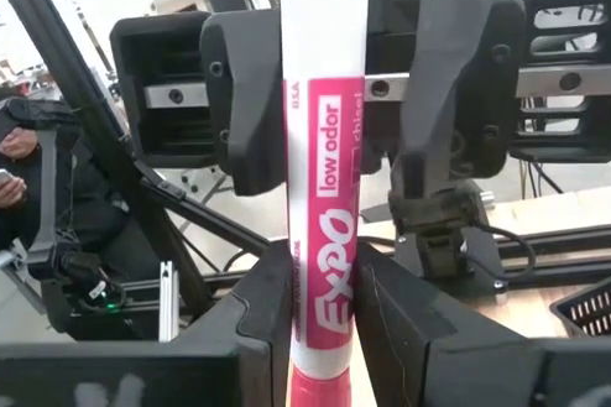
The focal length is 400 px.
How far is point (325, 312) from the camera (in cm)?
9.4
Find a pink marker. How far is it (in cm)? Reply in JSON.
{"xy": [323, 5], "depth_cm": 7.6}
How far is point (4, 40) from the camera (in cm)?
392.5
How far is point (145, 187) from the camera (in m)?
0.519
